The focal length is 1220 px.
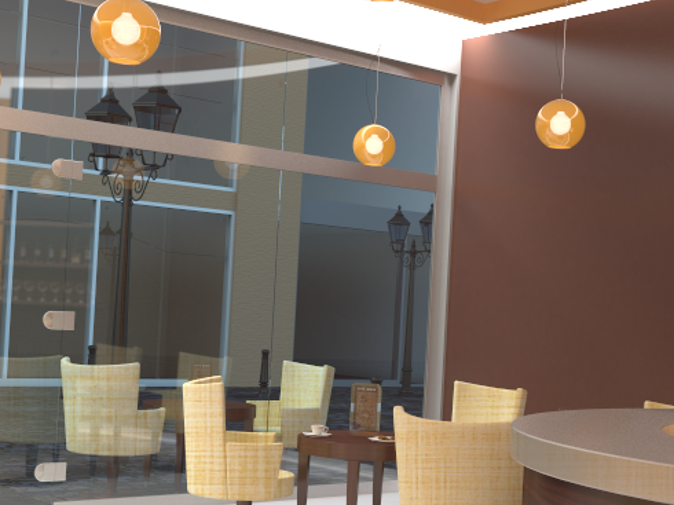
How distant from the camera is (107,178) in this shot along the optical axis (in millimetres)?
8521

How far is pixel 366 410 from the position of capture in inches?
300

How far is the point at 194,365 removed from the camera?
8.89 metres

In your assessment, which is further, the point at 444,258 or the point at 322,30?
the point at 444,258

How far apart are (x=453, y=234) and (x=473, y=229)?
0.25 metres

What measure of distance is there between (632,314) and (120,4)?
457 cm

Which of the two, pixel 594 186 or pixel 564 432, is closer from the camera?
pixel 564 432

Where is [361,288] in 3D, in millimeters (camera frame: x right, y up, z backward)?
(195, -287, -9783)

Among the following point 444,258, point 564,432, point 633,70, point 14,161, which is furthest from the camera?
point 444,258

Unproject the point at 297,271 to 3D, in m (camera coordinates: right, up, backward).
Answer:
(-0.29, -0.15, -9.42)

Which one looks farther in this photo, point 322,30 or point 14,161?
point 322,30

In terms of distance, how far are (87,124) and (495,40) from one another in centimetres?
345

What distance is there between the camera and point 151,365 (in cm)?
869

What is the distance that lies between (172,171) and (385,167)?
1911 mm

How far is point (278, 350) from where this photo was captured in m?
9.31

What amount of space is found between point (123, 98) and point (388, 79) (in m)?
2.34

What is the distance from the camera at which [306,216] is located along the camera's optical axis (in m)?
9.47

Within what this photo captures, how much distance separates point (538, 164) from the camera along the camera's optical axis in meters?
9.47

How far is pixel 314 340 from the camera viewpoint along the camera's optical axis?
31.2 ft

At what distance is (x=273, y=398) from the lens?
9282 millimetres

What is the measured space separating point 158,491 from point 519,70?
168 inches

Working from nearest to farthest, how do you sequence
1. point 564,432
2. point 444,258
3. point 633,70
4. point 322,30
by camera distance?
point 564,432
point 633,70
point 322,30
point 444,258

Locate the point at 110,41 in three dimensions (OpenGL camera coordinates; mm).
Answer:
(-963, 902, -5452)
